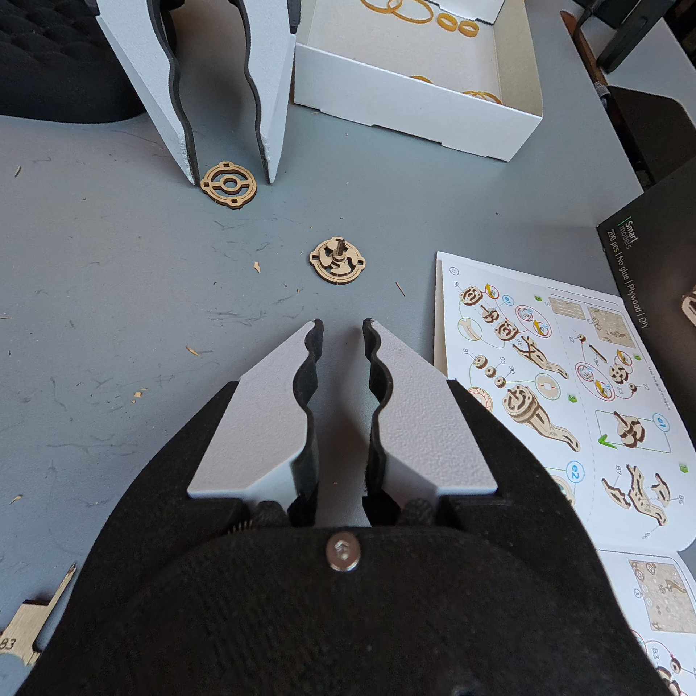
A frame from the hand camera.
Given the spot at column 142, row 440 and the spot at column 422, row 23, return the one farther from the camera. the spot at column 422, row 23
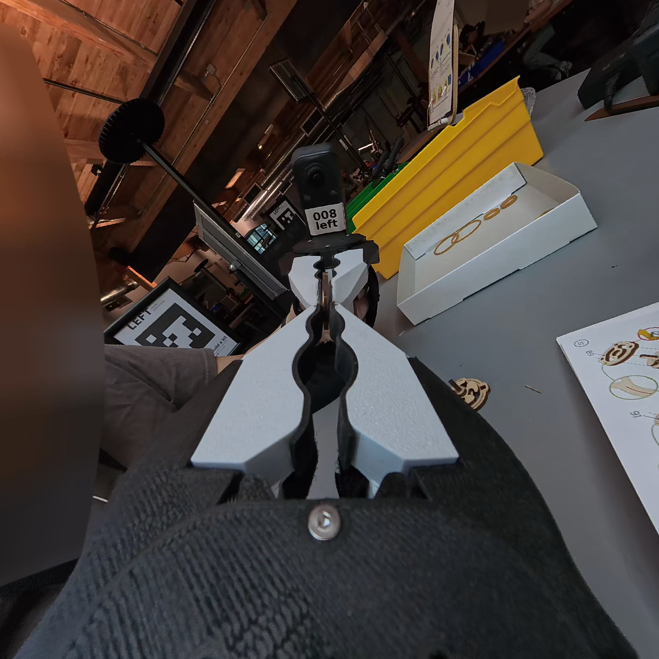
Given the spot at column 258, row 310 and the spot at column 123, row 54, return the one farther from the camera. the spot at column 258, row 310
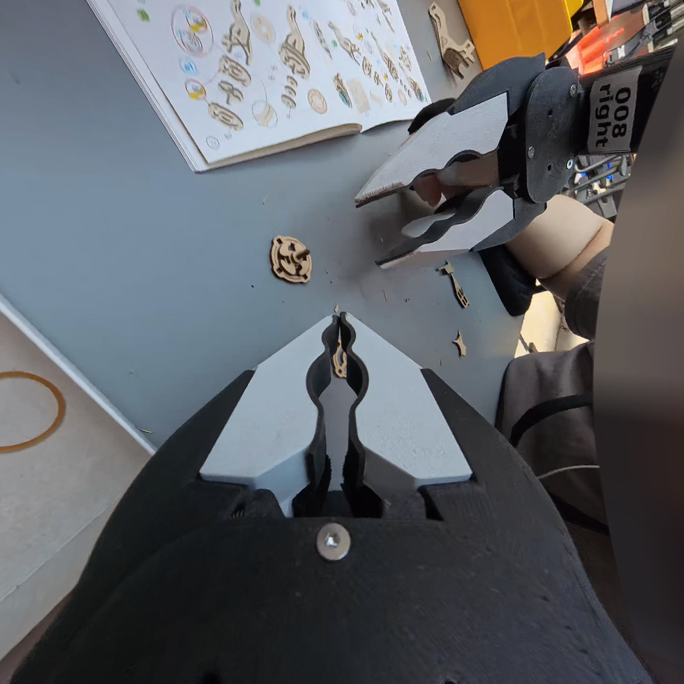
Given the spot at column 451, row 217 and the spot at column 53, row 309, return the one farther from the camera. the spot at column 451, row 217
